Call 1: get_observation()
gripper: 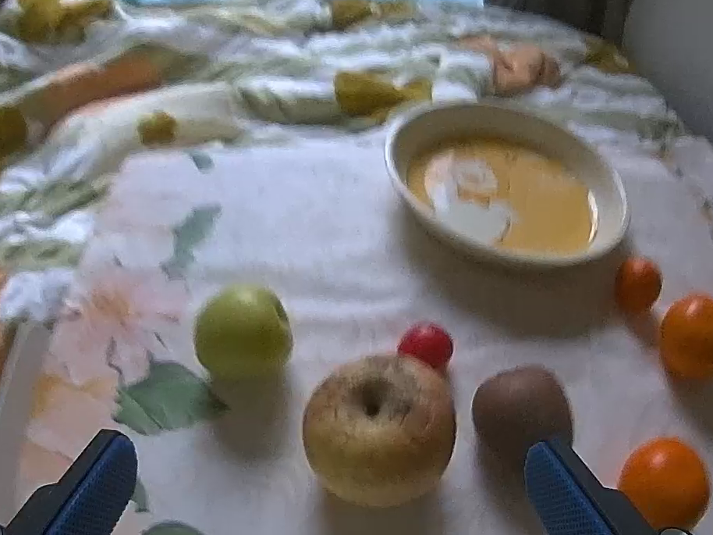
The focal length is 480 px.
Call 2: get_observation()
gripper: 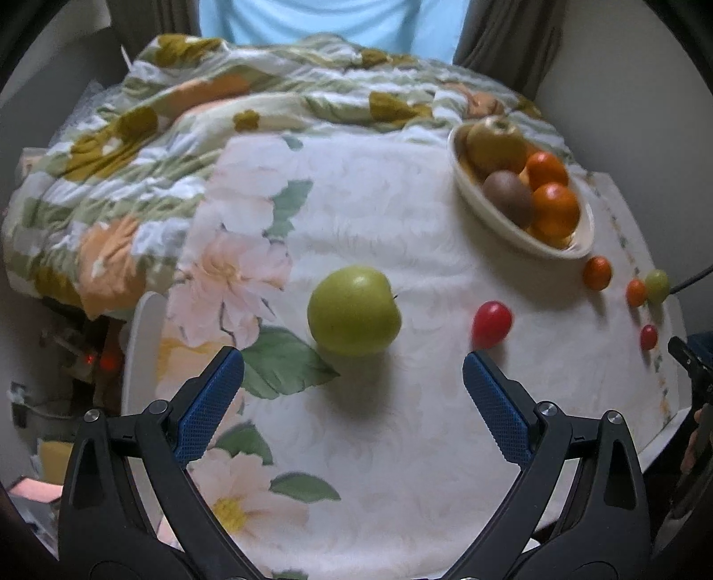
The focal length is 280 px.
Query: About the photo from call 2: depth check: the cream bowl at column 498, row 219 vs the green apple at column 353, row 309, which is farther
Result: the cream bowl
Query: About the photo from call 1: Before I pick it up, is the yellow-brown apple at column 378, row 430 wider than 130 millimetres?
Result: nope
